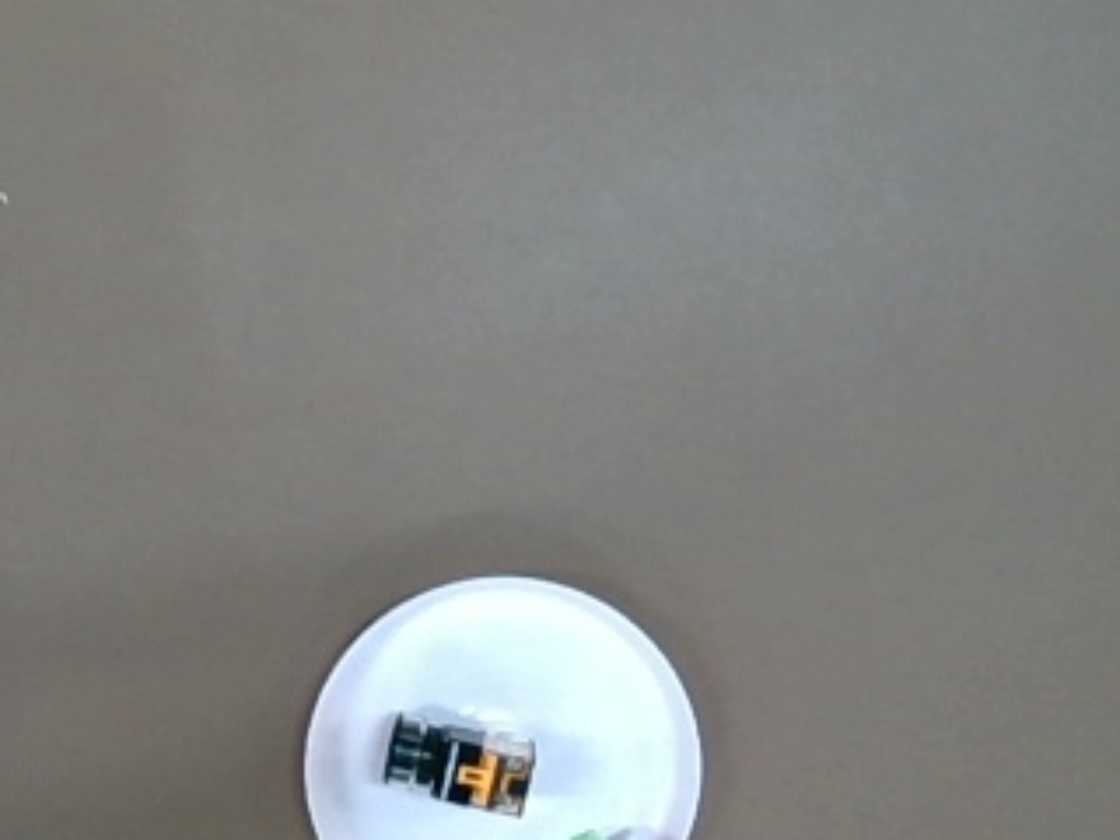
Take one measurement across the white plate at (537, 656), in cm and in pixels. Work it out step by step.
Real size ≈ 18.4 cm
Opposite edges: (306, 770), (698, 770)
Size in pixels = 698 - 306 = 392 px
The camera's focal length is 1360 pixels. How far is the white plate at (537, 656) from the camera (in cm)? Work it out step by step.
Depth = focal length · real size / size in pixels = 1360 · 18.4 / 392 = 63.8 cm
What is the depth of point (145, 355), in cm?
62.6
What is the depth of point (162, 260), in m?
0.620
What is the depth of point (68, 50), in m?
0.608
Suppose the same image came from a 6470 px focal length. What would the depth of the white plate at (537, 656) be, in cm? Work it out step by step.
Depth = focal length · real size / size in pixels = 6470 · 18.4 / 392 = 303.7 cm
